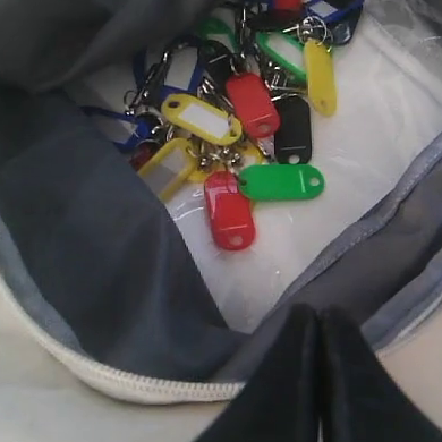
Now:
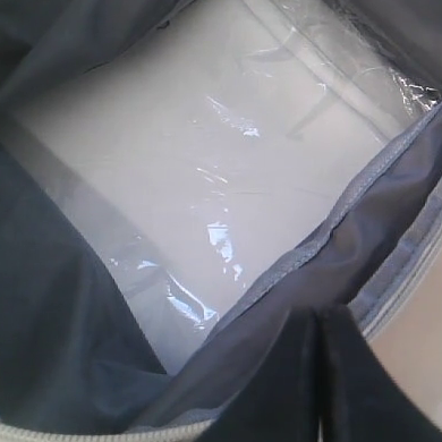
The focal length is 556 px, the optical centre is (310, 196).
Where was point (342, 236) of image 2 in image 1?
[410, 209]
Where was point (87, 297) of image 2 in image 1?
[166, 256]
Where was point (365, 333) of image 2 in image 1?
[433, 303]
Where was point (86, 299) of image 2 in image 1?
[165, 258]
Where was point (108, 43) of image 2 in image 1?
[177, 15]
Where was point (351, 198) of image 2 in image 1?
[417, 174]
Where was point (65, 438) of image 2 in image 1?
[163, 378]
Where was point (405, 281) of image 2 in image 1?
out of view
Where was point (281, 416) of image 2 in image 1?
on the gripper
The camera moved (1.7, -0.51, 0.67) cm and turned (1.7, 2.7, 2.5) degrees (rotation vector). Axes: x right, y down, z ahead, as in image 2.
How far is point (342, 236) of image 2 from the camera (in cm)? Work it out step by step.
Match in image 1: (410, 209)
Lens distortion: small
Without the rotation = (410, 209) rotated by (-1.7, -2.7, -2.5) degrees = (384, 222)
Parallax in x = 384 - 342 = 42 px
Pixels from centre = 384 - 310 = 74 px
Depth = (focal length * move right - pixels from centre * move ahead) / parallax = (556 * 1.7 - 74 * 0.67) / 42 = (945.2 - 49.58) / 42 = 895.62 / 42 = 21.3 cm
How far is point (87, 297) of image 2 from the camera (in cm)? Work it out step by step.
Match in image 1: (166, 256)
Lens distortion: small
Without the rotation = (166, 256) rotated by (-1.7, -2.7, -2.5) degrees = (140, 281)
Parallax in x = 140 - 87 = 53 px
Pixels from centre = 140 - 310 = -170 px
Depth = (focal length * move right - pixels from centre * move ahead) / parallax = (556 * 1.7 - (-170) * 0.67) / 53 = (945.2 - (-113.9)) / 53 = 1059.1 / 53 = 20.0 cm
